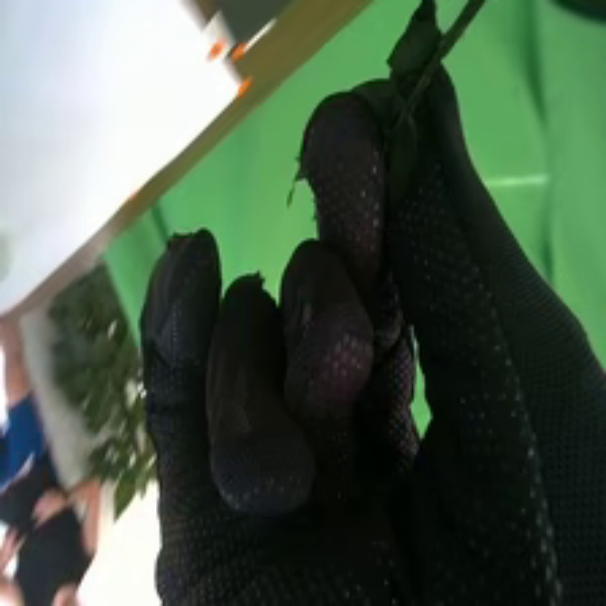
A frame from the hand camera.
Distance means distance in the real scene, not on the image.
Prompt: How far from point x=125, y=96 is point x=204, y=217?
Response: 105.4 centimeters

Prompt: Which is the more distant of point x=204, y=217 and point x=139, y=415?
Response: point x=139, y=415

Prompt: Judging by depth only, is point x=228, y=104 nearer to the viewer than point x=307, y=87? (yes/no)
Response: yes

